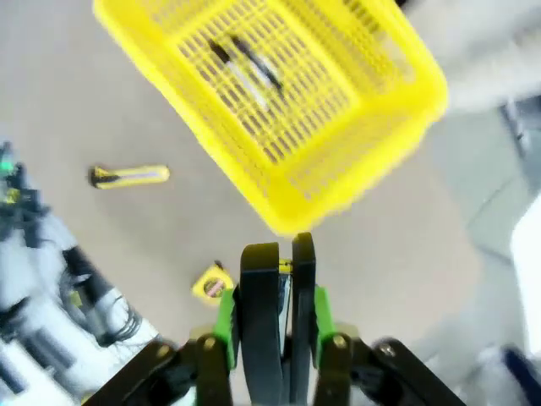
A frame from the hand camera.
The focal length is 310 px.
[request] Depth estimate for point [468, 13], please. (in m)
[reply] 0.293 m
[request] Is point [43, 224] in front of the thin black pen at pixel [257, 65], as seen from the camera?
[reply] no
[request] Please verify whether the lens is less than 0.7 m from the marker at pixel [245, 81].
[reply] yes
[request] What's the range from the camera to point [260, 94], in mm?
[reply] 454 mm
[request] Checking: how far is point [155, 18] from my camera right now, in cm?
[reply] 34.7 cm
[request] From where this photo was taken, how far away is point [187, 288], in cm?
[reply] 51.7 cm
